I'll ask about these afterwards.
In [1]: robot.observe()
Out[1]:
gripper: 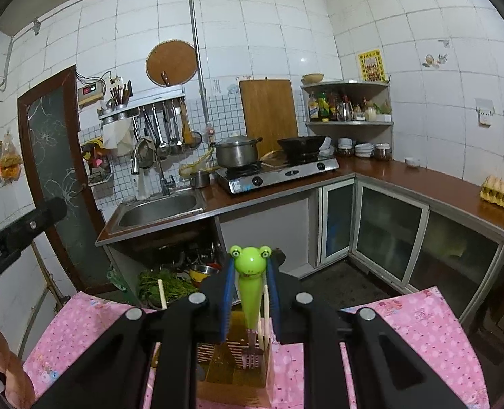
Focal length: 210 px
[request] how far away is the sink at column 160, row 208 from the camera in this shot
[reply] 108.0 cm.
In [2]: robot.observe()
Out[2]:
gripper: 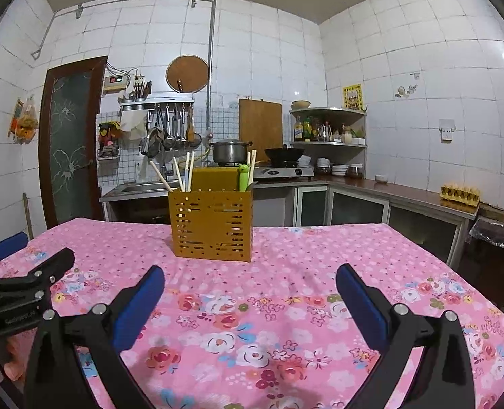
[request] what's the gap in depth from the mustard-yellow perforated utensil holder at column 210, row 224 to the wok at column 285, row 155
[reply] 114.5 cm.
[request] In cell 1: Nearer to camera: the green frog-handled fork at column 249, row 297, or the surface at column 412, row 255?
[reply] The green frog-handled fork at column 249, row 297.
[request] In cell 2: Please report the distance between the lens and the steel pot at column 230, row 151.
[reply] 136.7 cm.
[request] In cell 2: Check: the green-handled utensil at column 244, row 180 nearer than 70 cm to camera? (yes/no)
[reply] Yes.
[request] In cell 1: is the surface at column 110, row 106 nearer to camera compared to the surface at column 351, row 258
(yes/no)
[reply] Yes.
